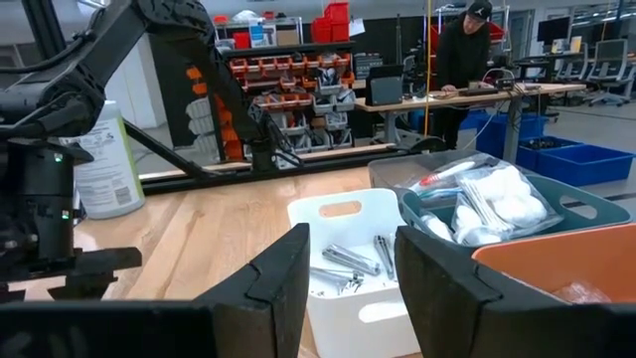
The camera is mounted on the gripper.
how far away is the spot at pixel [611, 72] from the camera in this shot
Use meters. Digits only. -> 4.53
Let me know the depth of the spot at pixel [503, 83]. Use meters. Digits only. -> 2.93
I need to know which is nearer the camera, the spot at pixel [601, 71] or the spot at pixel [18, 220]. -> spot at pixel [18, 220]
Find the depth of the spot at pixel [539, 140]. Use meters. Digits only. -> 3.29
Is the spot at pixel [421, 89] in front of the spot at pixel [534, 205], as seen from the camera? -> no
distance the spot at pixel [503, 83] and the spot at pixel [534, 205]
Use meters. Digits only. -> 3.06
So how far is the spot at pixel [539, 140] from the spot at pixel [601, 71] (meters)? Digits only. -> 2.50
